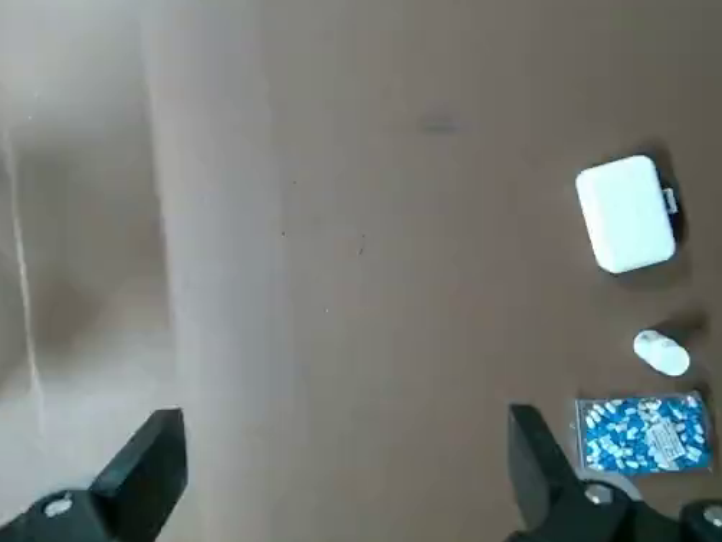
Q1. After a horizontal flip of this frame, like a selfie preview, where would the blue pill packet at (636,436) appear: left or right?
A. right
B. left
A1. B

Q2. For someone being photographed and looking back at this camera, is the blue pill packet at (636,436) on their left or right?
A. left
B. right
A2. A

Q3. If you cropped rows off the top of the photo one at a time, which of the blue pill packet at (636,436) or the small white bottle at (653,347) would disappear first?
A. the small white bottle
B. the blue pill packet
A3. A

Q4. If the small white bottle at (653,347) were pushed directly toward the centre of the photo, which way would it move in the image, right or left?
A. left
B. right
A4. A

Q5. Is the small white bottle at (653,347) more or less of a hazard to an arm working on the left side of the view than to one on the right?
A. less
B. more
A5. A

